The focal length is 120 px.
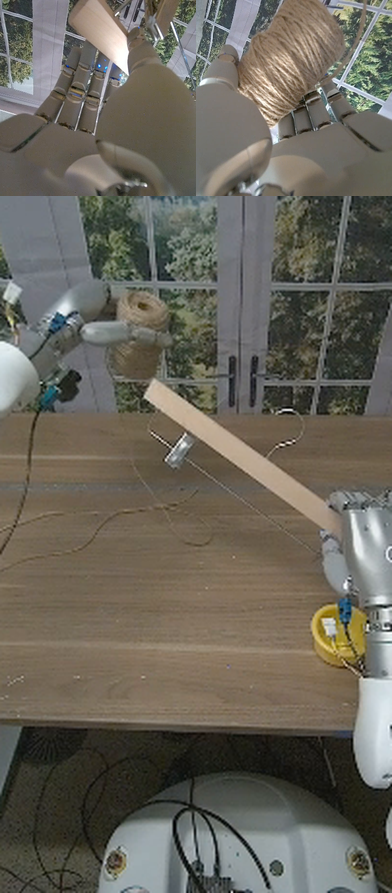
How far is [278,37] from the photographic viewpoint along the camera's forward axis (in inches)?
3.44

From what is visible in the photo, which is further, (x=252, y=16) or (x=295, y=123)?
(x=252, y=16)

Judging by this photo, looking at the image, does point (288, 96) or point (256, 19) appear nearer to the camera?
point (288, 96)

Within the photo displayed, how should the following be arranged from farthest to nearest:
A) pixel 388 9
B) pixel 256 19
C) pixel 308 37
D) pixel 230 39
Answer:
pixel 230 39 → pixel 256 19 → pixel 388 9 → pixel 308 37

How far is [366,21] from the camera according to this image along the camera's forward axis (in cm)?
36.4

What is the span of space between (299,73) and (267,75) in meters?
0.02

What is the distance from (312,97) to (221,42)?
0.72 metres

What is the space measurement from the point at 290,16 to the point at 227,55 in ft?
0.18

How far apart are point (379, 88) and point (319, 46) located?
12.91 inches

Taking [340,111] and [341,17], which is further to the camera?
[341,17]

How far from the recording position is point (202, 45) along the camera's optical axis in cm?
71.0

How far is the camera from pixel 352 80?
1.210 ft

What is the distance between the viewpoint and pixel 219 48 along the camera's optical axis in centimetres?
64.7

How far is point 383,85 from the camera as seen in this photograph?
13.46 inches

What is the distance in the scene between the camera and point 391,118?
1.080 feet

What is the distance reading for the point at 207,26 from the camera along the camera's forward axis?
2.230ft

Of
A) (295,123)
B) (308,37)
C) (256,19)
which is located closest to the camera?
(308,37)

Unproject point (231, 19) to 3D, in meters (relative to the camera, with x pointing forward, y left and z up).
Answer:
(0.607, 0.323, 0.373)

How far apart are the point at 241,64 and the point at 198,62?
0.87m

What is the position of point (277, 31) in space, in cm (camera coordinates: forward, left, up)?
(8.8, 1.2, 4.4)

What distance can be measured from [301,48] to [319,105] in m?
0.05

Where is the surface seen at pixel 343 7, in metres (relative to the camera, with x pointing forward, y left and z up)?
(0.386, -0.147, 0.249)

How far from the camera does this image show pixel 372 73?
13.84 inches
